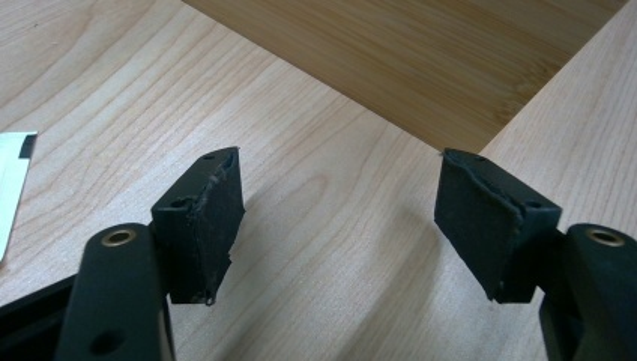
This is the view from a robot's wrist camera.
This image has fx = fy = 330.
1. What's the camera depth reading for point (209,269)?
0.071 m
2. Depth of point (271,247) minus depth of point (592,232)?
0.040 m
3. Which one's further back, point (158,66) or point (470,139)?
point (158,66)
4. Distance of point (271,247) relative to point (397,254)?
0.040 m
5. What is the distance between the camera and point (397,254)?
0.103 m
